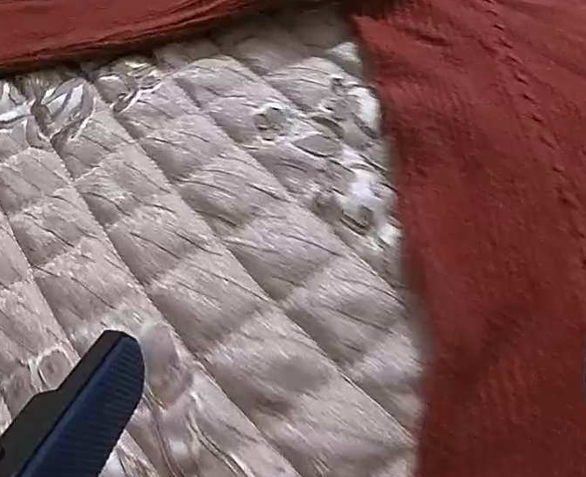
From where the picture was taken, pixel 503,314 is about 0.15 m away.
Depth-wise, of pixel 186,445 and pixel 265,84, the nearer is pixel 186,445.
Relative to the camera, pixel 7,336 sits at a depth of 0.16 m.
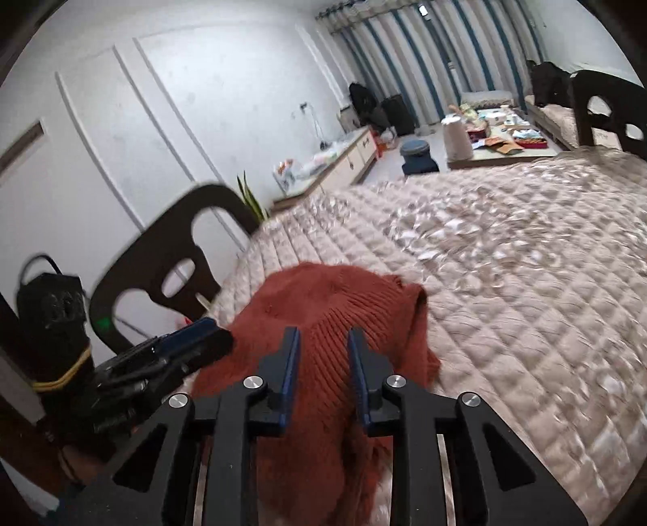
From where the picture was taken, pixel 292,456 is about 0.11 m away.
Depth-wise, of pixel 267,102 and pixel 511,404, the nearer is pixel 511,404.
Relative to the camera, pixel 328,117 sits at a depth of 2.52 m.
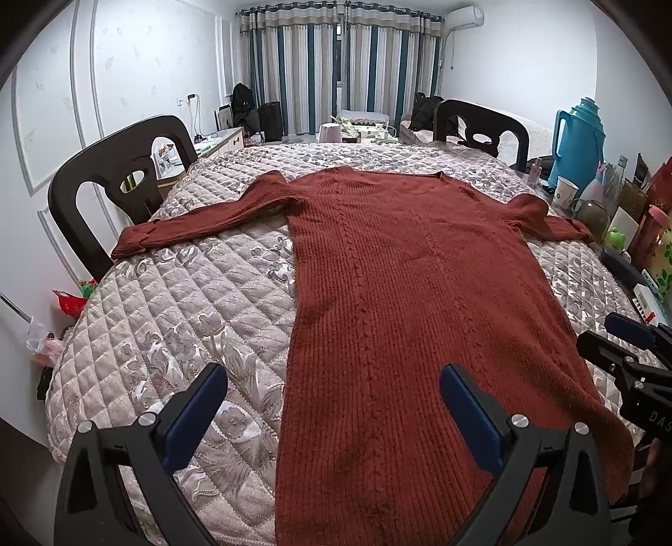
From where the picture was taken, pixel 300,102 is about 3.34 m away.
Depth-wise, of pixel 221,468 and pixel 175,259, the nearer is pixel 221,468.
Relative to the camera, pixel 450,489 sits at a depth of 0.11 m.
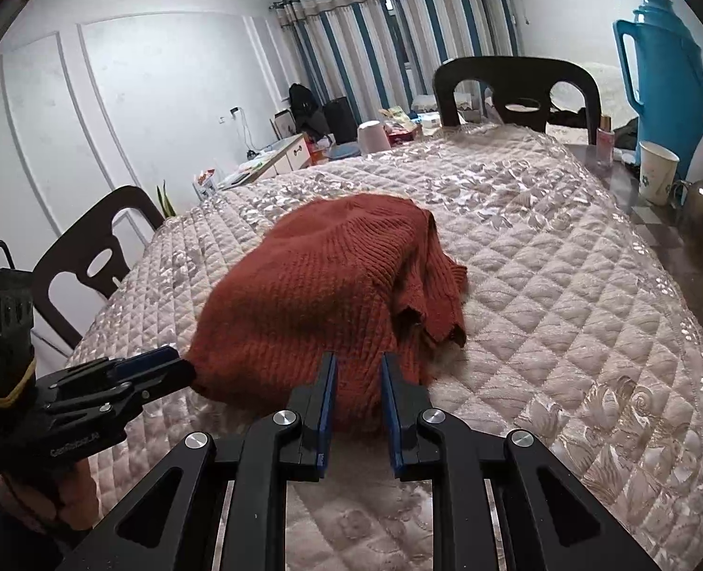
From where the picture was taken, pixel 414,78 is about 3.17 m away.
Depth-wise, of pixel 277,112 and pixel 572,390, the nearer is pixel 572,390.
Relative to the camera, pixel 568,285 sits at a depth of 0.19 m.
